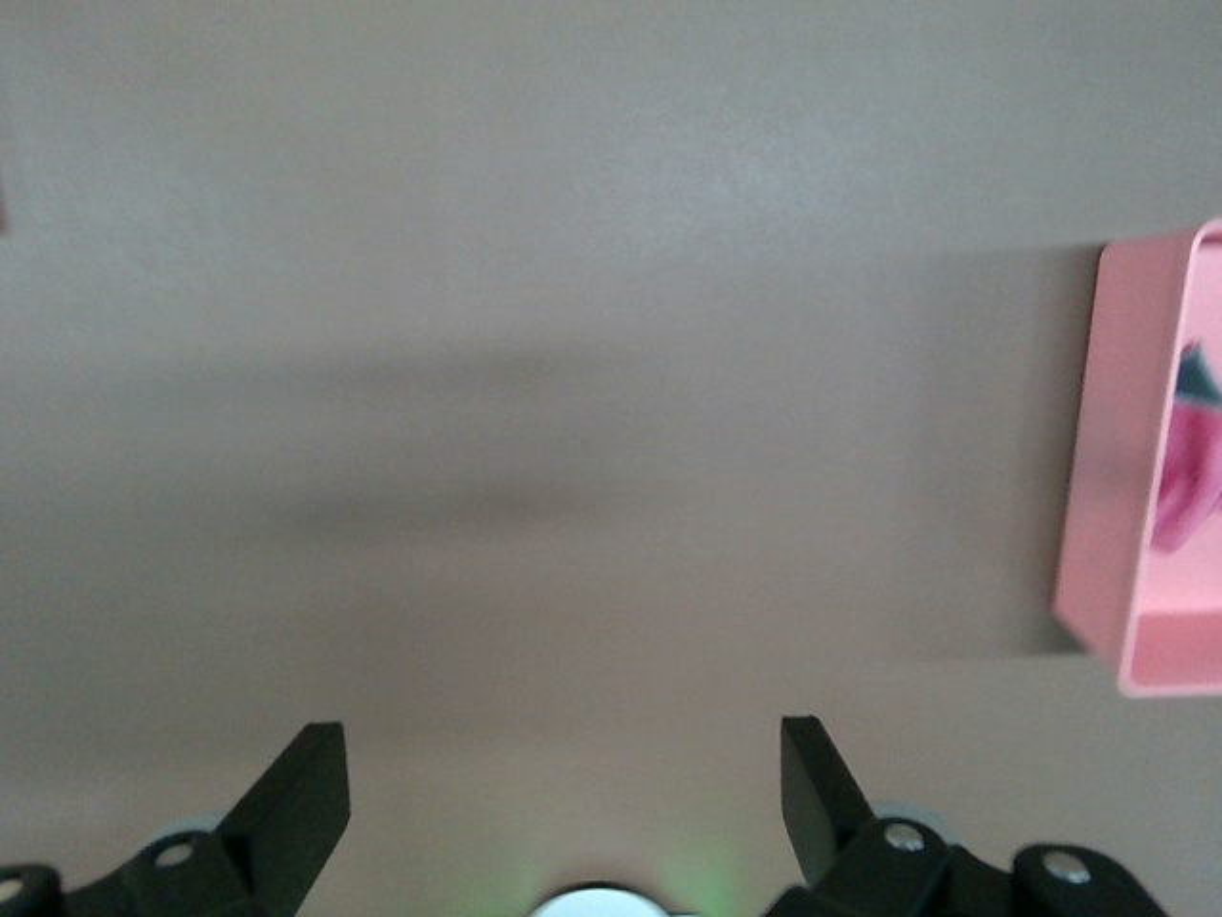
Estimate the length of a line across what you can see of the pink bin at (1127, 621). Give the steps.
Real size ≈ 31.1 cm
Edge pixels: (1137, 239), (1137, 694)
Apparent size = 694 - 239 = 455 px
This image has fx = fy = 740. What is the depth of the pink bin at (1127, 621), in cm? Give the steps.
Depth = focal length × real size / apparent size = 740 × 31.1 / 455 = 50.6 cm
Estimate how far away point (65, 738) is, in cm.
63.4
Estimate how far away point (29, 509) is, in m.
0.578
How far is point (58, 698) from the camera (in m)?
0.623
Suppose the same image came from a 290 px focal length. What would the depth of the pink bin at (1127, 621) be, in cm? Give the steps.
Depth = focal length × real size / apparent size = 290 × 31.1 / 455 = 19.8 cm
